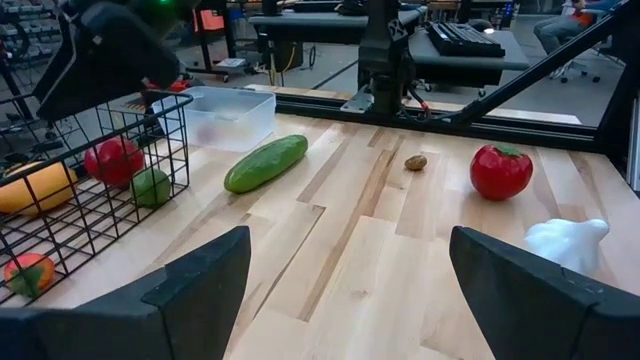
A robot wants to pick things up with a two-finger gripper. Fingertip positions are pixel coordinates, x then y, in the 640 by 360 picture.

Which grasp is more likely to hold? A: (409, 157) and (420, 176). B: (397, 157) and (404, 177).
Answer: A

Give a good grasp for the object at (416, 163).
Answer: [[406, 157], [425, 176]]

